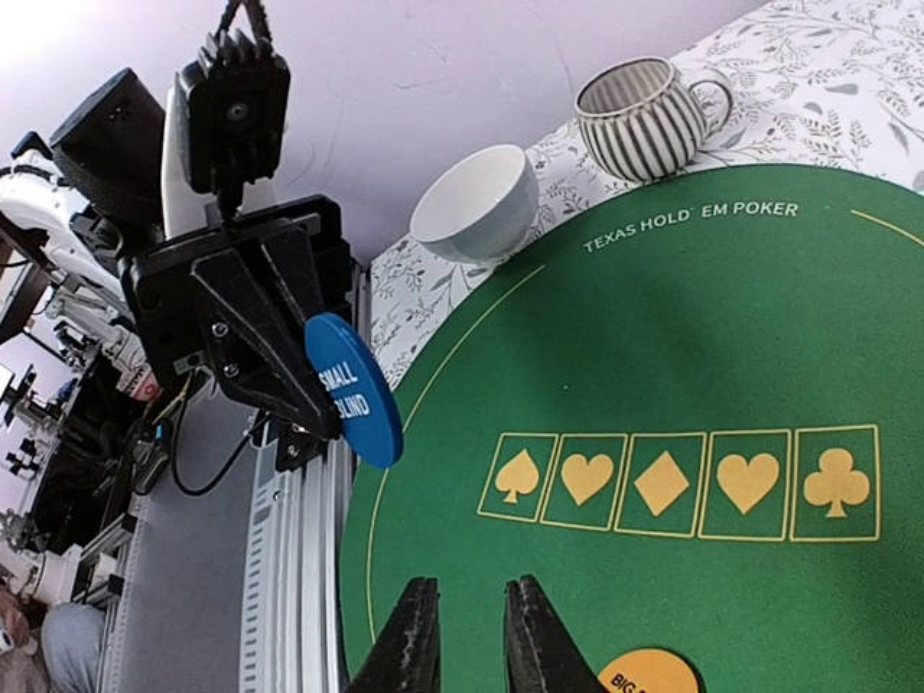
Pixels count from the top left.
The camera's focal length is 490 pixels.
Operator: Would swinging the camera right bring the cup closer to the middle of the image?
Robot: yes
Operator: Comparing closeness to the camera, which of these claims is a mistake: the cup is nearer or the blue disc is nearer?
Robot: the cup is nearer
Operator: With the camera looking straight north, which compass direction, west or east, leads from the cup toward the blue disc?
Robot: west
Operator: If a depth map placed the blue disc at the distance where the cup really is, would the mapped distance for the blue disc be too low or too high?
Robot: too high
